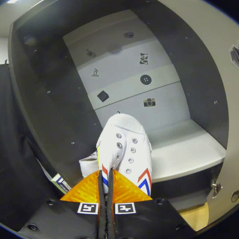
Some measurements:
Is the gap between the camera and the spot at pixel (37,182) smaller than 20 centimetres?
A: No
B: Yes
A: No
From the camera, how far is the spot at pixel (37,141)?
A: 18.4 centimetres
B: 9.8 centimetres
A: 18.4 centimetres
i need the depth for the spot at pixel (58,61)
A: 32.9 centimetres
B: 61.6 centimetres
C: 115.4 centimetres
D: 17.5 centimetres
A: 32.9 centimetres
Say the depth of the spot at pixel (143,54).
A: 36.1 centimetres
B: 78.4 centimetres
A: 36.1 centimetres
